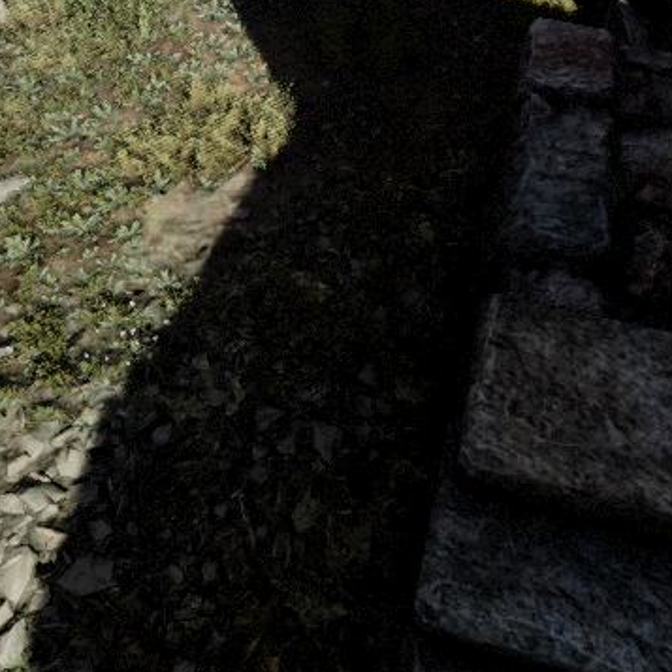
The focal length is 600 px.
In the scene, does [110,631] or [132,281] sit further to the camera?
[132,281]

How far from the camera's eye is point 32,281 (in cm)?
441

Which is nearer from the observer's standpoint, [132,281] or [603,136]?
[603,136]

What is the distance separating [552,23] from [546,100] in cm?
90

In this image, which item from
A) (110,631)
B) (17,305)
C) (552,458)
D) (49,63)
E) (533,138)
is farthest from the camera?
(49,63)

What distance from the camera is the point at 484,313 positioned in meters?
2.59

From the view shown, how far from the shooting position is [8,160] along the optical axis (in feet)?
17.2

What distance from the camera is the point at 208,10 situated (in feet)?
21.3

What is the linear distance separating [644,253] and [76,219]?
3976 mm

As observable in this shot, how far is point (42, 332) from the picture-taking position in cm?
411

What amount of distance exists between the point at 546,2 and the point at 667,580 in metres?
5.65

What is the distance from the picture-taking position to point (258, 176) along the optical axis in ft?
16.3

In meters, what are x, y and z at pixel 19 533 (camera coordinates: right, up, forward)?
(-1.80, -1.13, 3.35)

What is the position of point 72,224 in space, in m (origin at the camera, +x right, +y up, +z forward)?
(-2.07, 0.86, 4.70)

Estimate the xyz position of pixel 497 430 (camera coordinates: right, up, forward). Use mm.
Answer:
(592, -348, 2215)

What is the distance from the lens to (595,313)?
2.64 metres

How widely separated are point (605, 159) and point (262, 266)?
232 centimetres

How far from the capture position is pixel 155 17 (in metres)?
6.40

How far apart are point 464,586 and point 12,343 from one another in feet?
11.2

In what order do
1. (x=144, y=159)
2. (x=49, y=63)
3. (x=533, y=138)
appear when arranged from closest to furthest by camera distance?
(x=533, y=138) < (x=144, y=159) < (x=49, y=63)

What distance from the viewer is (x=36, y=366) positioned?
13.1 feet

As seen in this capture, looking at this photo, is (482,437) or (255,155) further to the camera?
(255,155)

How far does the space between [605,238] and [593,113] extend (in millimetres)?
1170
